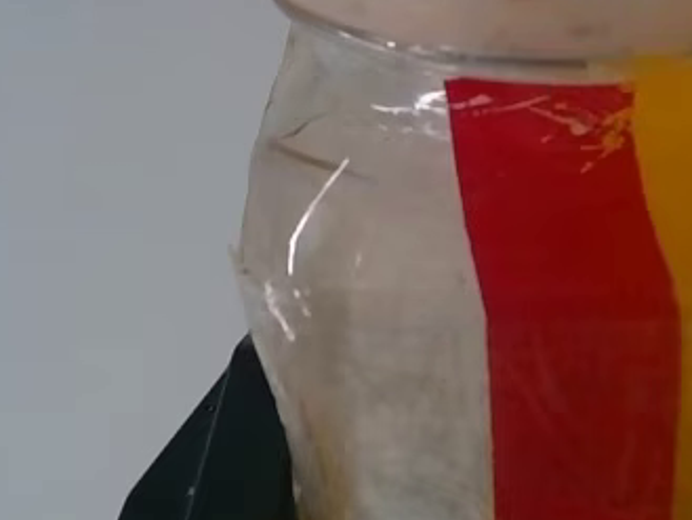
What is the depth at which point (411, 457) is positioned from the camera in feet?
0.204

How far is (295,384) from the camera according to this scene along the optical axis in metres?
0.064

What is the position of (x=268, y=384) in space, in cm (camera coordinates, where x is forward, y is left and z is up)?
(6.9, 0.6, -1.0)

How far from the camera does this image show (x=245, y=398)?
0.071m

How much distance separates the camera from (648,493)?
0.059 meters

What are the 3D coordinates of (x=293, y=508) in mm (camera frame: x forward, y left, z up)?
(67, 4, -20)

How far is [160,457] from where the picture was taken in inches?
2.87

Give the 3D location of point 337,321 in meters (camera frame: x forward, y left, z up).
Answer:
(0.061, 0.000, -0.004)

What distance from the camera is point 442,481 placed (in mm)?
62

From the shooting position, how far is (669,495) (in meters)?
0.059

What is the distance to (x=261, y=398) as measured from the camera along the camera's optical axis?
0.229ft

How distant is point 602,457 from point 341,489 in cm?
2.1

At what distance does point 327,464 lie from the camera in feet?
0.216
